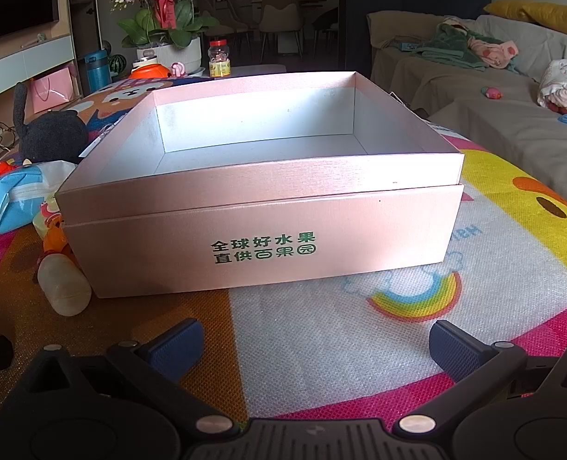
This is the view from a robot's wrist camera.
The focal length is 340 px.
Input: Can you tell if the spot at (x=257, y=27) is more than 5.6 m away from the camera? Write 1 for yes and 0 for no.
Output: 0
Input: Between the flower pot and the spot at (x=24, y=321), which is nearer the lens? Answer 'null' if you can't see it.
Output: The spot at (x=24, y=321)
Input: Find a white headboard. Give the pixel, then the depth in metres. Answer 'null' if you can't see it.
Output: null
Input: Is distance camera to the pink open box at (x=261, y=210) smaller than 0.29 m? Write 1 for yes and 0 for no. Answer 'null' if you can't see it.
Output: 1
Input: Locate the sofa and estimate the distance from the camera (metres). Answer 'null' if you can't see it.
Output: (x=519, y=122), 0.640 m
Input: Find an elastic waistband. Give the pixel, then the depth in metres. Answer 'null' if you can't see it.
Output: null
